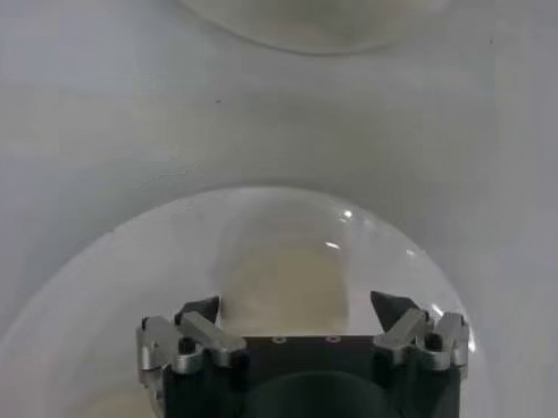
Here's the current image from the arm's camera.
When you look at this photo, can you tell me which of the two, the point at column 454, row 303 or the point at column 103, row 272, is positioned farther away from the camera that took it? Answer in JSON.
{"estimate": "point at column 454, row 303"}
Let me know the depth of the point at column 125, row 197. (Unit: cm) Answer in JSON.
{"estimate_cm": 22.8}
Estimate the true distance between the point at column 103, row 272 and the point at column 454, row 303. (Unit: cm) Answer in JSON.
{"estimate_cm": 22.6}
I want to know how far the point at column 272, row 118 is from the camera. (Unit: cm) Answer in JSON.
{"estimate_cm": 25.3}
Which is nearer to the camera, would you say: the point at column 72, row 115 or the point at column 392, row 99? Answer in JSON.
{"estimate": "point at column 72, row 115"}
